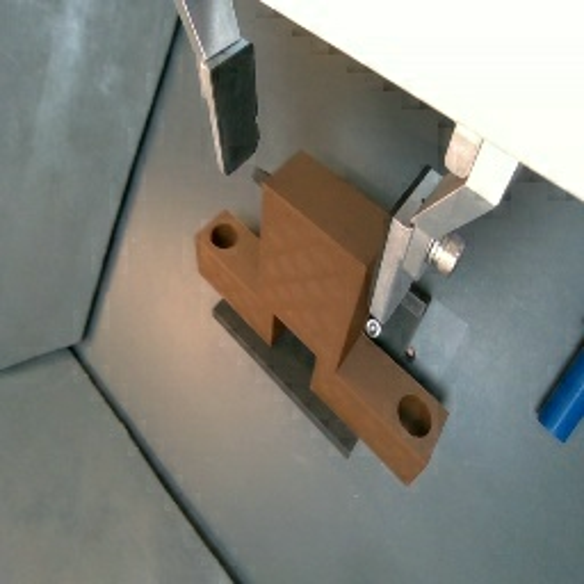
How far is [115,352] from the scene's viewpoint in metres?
0.357

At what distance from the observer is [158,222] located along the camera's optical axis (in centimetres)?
32.6

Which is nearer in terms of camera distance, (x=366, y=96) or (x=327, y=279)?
(x=327, y=279)

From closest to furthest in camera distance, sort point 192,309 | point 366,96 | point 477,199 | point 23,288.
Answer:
point 477,199 < point 366,96 < point 192,309 < point 23,288

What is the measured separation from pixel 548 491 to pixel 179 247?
295 mm

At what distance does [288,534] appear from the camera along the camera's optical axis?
0.278 meters

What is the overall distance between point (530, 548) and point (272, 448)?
0.566 feet

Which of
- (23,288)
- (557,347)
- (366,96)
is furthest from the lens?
(23,288)

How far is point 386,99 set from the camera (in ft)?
0.771

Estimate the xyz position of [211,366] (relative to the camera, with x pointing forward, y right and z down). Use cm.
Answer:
(30.6, -6.4, 4.8)

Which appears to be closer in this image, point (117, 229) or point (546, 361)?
point (546, 361)

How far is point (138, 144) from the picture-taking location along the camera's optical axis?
0.324 metres

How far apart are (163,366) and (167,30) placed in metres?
0.221

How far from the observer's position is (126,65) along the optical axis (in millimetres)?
301

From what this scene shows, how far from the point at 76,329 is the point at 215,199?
189mm

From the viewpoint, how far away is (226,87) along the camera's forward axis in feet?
0.465

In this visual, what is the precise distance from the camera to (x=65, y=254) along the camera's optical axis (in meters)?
0.339

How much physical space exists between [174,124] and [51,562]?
0.298 meters

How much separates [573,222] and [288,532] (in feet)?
0.808

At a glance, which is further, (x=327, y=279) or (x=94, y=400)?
(x=94, y=400)

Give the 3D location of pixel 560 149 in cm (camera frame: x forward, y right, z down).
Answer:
(5.6, 4.4, -1.7)

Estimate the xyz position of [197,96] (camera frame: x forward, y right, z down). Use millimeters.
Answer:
(302, -75, -124)

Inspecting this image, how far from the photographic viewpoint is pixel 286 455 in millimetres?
277
